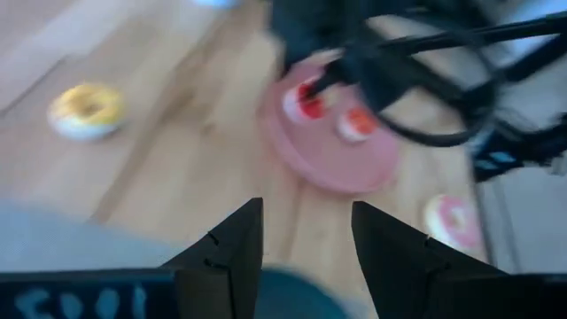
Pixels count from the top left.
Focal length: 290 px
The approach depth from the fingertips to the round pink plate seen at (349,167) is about 25 centimeters.
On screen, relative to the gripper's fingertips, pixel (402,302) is lower.
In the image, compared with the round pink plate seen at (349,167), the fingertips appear lower.
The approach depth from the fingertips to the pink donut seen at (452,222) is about 23 centimeters.
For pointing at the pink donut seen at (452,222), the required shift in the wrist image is down.
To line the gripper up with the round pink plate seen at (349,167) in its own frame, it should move 7 centimeters right and 8 centimeters down.
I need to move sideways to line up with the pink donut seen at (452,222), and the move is 21 centimeters right.
